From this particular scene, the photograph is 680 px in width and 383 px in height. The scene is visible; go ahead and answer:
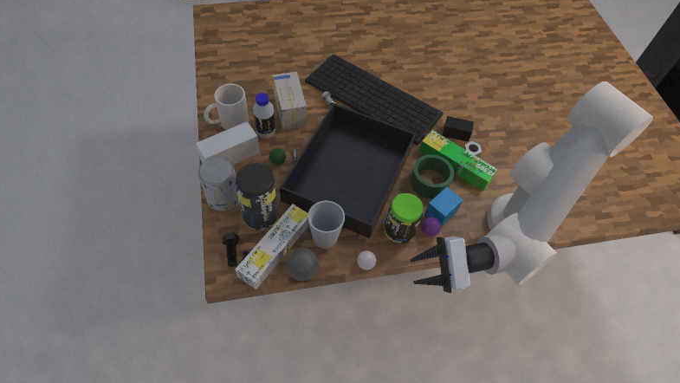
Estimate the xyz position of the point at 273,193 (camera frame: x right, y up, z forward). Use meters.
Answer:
(-0.135, -0.004, 0.980)

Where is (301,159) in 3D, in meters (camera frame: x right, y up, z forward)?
(-0.090, 0.075, 1.117)

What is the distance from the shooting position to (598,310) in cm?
168.7

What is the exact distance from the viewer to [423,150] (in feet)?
3.94

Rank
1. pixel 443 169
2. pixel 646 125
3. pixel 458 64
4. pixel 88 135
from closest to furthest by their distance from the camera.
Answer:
1. pixel 646 125
2. pixel 443 169
3. pixel 458 64
4. pixel 88 135

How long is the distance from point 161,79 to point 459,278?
177.9 centimetres

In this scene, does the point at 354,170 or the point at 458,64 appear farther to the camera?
the point at 458,64

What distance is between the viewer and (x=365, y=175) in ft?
3.81

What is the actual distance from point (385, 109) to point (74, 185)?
4.224 ft

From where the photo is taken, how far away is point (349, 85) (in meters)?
1.30

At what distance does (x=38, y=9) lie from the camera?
2.39 m

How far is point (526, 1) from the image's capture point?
5.192 ft

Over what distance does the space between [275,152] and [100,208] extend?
3.297 feet

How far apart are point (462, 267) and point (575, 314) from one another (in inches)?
40.47

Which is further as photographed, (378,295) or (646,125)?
(378,295)

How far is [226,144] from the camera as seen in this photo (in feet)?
3.65

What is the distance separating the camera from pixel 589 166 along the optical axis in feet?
2.89
